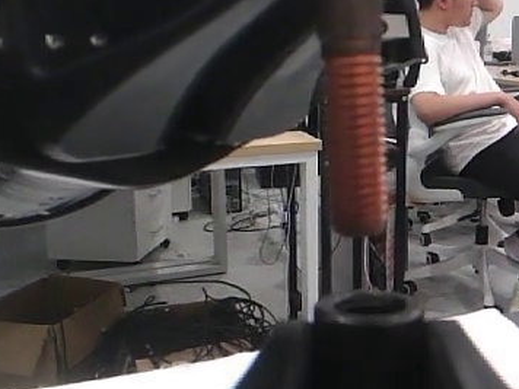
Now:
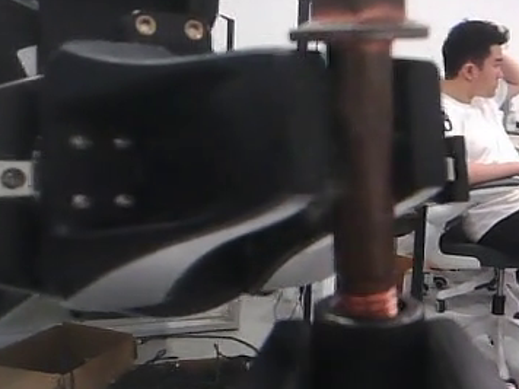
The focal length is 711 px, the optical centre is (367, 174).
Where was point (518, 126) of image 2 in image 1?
[495, 56]
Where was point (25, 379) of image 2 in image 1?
[14, 332]
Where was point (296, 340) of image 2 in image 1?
on the gripper
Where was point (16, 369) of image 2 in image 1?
[5, 323]
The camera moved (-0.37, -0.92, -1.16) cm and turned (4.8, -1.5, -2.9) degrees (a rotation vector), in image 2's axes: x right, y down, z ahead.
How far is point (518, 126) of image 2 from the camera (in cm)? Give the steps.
Match in image 1: (495, 56)
Lens distortion: small
Without the rotation = (495, 56) rotated by (-4.8, 1.5, 2.9) degrees = (517, 123)
Shift in y = 123 - 126 = -3 px, too small to triangulate
Estimated depth: about 383.7 cm
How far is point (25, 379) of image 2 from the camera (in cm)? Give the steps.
Match in image 1: (14, 332)
Lens distortion: small
Without the rotation = (14, 332) rotated by (-4.8, 1.5, 2.9) degrees = (21, 375)
Shift in x = 21 - 25 = -4 px, too small to triangulate
Estimated depth: about 182.5 cm
